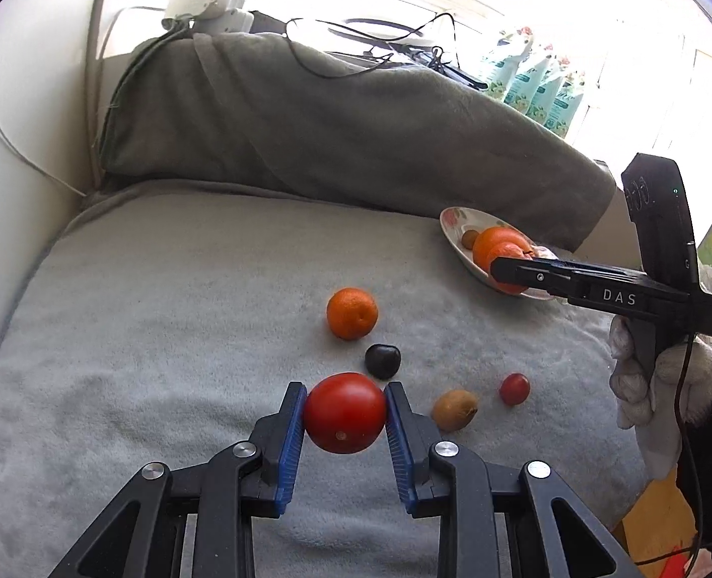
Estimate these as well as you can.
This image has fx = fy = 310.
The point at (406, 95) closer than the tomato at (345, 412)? no
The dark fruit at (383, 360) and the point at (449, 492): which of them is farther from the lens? dark fruit at (383, 360)
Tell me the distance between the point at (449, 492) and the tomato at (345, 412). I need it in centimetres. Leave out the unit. 4
